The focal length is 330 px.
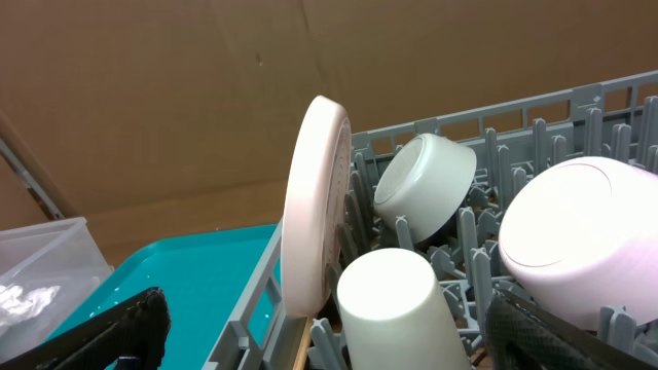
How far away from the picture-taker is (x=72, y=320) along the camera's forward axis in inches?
16.78

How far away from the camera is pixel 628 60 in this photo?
464 millimetres

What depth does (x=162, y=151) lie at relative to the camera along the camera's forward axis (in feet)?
2.346

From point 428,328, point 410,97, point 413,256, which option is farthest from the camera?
point 410,97

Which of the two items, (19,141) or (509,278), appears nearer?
(509,278)

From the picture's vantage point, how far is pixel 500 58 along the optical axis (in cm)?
49.7

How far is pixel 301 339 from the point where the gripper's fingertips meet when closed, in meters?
0.193

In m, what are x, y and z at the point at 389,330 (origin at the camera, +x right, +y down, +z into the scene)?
(0.032, 0.074, 0.167)

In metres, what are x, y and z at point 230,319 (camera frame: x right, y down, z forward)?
(-0.064, 0.090, 0.222)

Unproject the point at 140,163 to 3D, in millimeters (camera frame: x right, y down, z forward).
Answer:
(-419, -45, 749)

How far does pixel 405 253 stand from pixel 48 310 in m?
0.474

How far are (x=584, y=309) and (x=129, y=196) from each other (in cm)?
88.8

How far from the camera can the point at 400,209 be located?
0.309m

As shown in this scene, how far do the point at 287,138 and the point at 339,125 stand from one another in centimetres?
40.6

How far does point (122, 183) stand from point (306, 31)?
57.8 centimetres

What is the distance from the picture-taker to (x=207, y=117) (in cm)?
64.9

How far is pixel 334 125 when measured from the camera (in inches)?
9.14

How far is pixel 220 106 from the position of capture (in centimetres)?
63.1

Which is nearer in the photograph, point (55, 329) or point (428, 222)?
point (428, 222)

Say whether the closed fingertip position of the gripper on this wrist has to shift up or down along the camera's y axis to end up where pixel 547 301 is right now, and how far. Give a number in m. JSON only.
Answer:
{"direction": "down", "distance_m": 0.039}

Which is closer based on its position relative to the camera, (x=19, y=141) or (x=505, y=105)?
(x=505, y=105)

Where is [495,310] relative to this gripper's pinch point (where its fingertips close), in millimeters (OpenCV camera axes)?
(47, 0, -4)

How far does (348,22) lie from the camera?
51.6 centimetres

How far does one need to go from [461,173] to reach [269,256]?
7.19 inches

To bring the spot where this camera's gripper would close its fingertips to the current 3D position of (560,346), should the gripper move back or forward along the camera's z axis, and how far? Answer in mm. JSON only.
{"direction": "back", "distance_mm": 29}

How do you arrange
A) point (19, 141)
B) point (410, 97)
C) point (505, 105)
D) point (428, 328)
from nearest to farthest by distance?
point (428, 328) → point (505, 105) → point (410, 97) → point (19, 141)

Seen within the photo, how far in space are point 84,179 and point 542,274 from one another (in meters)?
0.960
